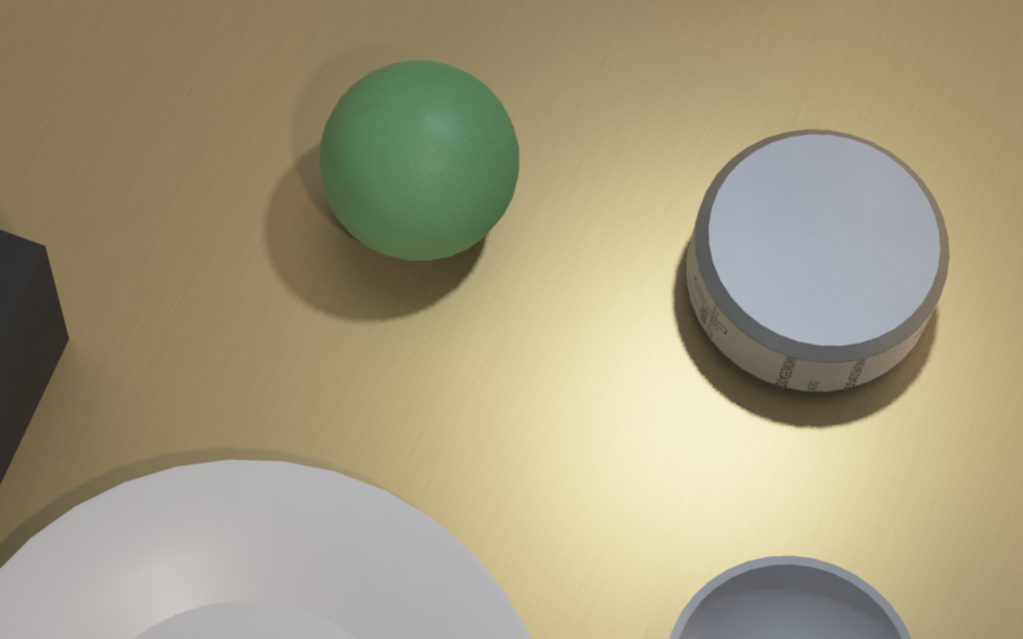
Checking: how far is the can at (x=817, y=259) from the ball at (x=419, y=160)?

5.4 inches.

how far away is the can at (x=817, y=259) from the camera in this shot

35.0 inches.

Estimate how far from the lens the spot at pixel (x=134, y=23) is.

37.4 inches.

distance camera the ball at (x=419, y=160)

34.0 inches.

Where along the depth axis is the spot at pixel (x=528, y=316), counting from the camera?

35.9 inches.

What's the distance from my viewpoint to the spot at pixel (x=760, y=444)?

35.4 inches.

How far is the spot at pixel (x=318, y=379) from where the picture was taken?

35.4 inches.

